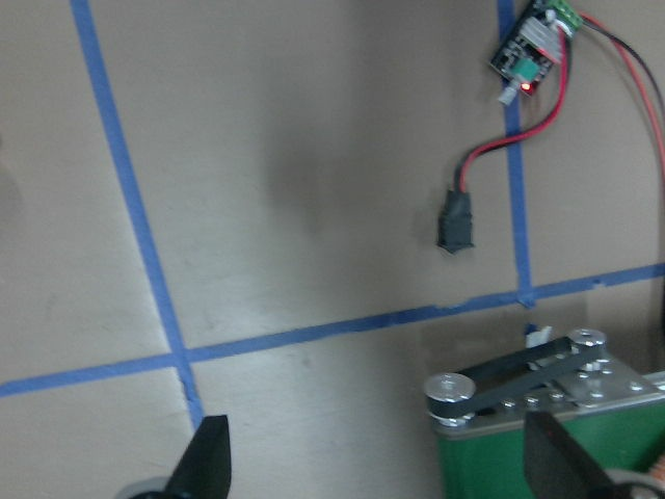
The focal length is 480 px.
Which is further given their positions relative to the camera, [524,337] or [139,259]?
[524,337]

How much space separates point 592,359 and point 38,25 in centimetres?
38.2

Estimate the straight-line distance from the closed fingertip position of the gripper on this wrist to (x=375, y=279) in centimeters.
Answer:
16.6

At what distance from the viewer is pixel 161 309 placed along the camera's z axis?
1.030 ft

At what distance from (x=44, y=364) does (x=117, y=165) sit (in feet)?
0.47

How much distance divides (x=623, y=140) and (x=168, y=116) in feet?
0.95

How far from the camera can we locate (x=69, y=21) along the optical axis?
26.9 cm

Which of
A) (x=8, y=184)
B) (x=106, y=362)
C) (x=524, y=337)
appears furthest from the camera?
(x=524, y=337)

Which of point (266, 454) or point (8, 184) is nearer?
point (8, 184)

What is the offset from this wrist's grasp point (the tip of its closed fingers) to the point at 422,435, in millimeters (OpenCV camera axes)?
(51, 77, 193)

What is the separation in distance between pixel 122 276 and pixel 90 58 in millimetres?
130

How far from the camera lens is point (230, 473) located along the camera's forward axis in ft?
0.48

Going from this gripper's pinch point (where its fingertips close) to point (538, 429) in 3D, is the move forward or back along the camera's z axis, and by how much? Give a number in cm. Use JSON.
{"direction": "back", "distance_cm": 2.6}

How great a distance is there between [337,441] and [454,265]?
152mm

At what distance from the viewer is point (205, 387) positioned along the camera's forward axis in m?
0.33

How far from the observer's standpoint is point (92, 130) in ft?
0.93

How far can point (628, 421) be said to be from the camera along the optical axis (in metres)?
0.28

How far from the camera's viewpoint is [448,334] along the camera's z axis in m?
0.34

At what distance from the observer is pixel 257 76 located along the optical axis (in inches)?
11.21

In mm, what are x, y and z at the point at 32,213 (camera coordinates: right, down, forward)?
(-184, -23, 292)

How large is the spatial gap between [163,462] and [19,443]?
0.10 meters

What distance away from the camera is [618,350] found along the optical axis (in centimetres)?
35.1

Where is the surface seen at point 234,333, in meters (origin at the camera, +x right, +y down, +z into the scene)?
(-0.067, 0.055, 0.322)

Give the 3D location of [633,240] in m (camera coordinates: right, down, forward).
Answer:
(0.206, -0.007, 0.332)

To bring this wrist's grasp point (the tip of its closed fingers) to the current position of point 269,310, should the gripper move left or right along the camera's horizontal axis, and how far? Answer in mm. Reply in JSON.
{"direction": "left", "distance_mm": 56}

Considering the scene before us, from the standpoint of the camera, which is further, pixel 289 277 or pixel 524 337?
pixel 524 337

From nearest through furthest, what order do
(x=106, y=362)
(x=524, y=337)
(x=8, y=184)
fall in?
1. (x=8, y=184)
2. (x=106, y=362)
3. (x=524, y=337)
